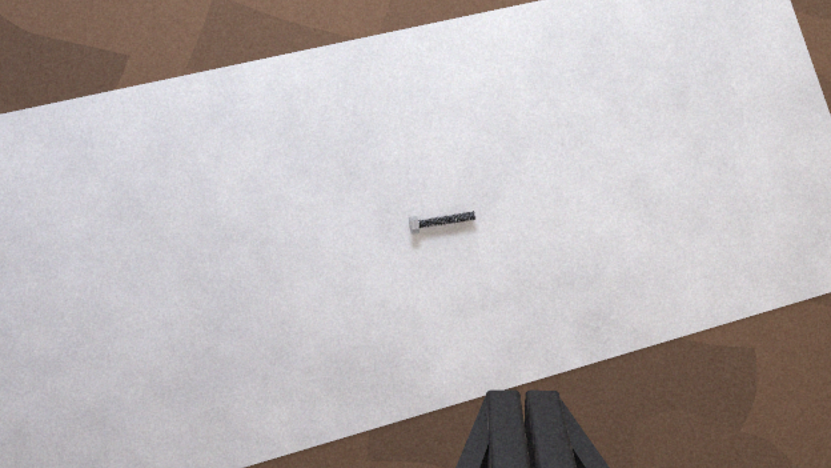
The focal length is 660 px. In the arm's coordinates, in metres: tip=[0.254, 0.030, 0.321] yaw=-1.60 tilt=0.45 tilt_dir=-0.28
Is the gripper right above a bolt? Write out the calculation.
Bolt: pixel (438, 220)
Where the gripper would land: (422, 319)
Error right in the picture ≈ 0.009 m
Error up in the picture ≈ 0.059 m
Picture right, in the arm's axes = (cos(yaw), sin(yaw)) = (cos(-1.60), sin(-1.60)) = (-0.029, -1.000)
Picture up, in the arm's axes = (-sin(yaw), cos(yaw)) = (1.000, -0.029)
Move = error right × picture right + error up × picture up = 0.009 × (-0.029, -1.000) + 0.059 × (1.000, -0.029) = (0.059, -0.011) m
Goal = tip + move = (0.254, 0.030) + (0.059, -0.011) = (0.313, 0.019) m
Distance to move = √(0.059² + (-0.011)²) = 0.060 m
Lined up (within 0.02 m)? 0.060 ≥ 0.02, so no
